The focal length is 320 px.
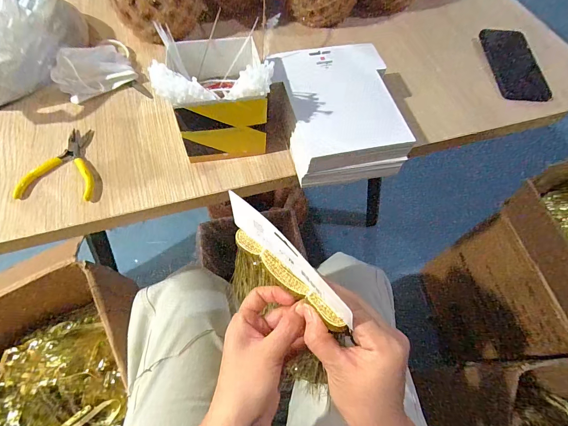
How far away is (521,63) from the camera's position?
0.529 metres

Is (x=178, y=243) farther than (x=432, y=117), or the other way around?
(x=178, y=243)

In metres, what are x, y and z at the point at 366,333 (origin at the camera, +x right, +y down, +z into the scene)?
(0.066, 0.098, 0.259)

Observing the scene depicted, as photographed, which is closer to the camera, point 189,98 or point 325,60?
point 189,98

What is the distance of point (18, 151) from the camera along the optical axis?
1.317 ft

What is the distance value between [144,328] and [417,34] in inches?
27.79

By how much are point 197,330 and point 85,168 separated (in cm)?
27.8

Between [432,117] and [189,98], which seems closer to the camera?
[189,98]

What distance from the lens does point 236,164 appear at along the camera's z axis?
1.366ft

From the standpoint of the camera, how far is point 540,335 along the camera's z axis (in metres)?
0.724

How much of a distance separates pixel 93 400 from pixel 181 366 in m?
0.411

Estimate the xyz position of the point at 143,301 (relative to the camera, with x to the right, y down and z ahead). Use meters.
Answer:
(-0.246, 0.155, 0.549)

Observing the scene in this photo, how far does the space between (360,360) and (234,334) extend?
0.379ft

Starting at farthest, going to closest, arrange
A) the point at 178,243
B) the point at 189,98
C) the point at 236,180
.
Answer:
the point at 178,243 > the point at 236,180 > the point at 189,98

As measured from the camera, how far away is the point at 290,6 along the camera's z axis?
55.4 centimetres

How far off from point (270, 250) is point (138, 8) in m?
0.418

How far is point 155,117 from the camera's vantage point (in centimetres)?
44.6

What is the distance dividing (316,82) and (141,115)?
0.816 ft

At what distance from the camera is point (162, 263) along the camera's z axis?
1141 mm

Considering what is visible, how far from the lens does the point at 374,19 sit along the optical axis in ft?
1.966

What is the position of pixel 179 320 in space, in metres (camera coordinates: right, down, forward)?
(-0.166, 0.169, 0.495)

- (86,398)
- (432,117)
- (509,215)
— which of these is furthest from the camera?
(509,215)

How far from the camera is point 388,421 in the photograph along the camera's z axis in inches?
10.08
